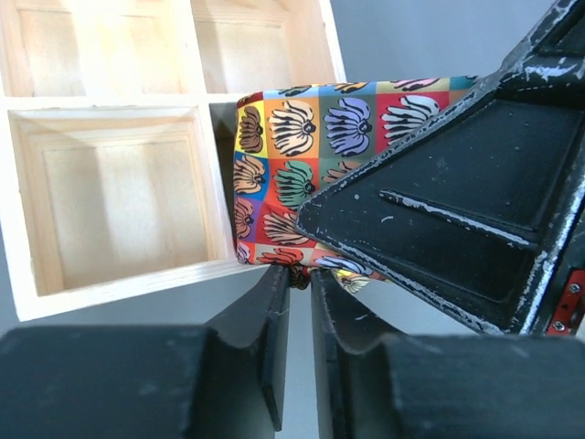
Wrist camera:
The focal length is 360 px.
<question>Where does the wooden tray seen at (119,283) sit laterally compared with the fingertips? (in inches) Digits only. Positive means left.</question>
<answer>+2.7</answer>
